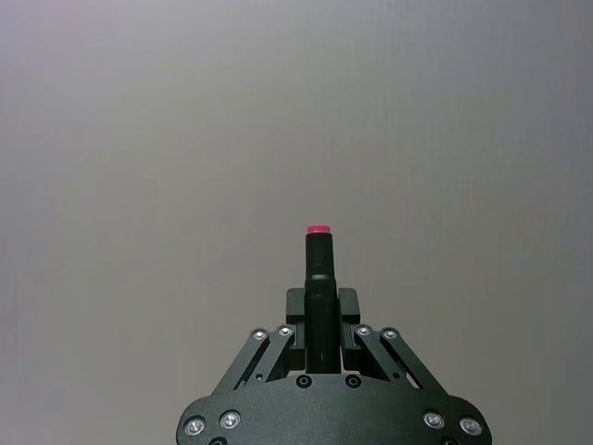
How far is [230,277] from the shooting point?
13.21 inches

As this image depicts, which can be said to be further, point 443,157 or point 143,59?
point 143,59

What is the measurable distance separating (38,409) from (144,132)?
362 millimetres

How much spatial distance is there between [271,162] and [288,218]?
5.0 centimetres

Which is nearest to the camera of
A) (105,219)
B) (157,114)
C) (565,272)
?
(565,272)

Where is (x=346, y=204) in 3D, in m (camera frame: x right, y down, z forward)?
(0.042, -0.015, 0.312)

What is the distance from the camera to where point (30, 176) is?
41.3cm

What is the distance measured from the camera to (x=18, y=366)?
1.448 feet

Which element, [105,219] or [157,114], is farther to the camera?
[105,219]

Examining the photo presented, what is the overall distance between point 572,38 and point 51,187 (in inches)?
19.86

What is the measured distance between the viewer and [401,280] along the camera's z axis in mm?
316

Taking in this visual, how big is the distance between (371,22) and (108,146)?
0.915 ft

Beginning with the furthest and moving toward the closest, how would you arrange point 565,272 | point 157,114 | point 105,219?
point 105,219, point 157,114, point 565,272

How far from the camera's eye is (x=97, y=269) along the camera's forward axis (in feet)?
1.276

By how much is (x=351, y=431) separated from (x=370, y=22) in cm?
29.6

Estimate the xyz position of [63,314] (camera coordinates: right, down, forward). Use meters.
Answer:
(-0.268, 0.105, 0.411)

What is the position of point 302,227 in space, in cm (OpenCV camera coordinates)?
(0.4, 0.4, 31.2)

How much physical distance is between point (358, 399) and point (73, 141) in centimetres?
40.3

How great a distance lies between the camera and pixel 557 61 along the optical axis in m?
0.266

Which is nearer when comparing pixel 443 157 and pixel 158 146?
pixel 443 157

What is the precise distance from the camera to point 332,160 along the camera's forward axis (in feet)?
1.011

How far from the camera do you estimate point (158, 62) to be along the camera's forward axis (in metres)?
0.344

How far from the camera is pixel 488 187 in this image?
28.9 cm
